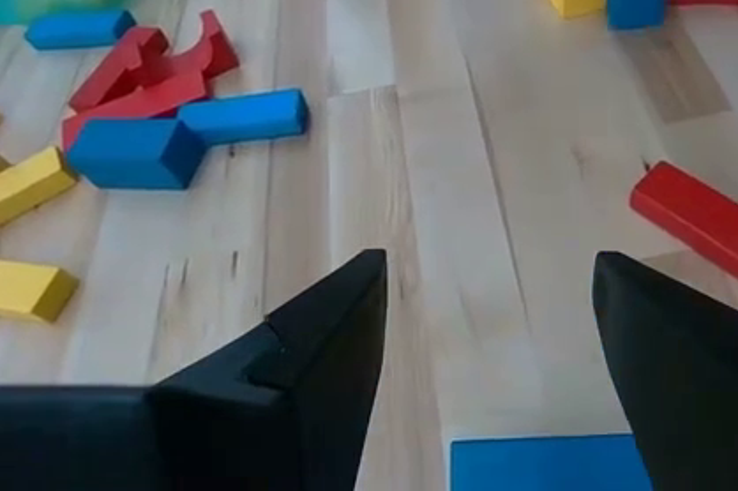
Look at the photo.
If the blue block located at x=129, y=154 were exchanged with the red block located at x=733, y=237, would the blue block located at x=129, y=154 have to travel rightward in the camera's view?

yes

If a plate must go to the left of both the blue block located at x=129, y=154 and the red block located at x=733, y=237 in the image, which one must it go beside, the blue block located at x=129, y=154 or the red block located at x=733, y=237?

the blue block

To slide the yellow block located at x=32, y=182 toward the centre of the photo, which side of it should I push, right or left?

left

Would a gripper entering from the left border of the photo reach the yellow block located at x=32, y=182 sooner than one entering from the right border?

yes

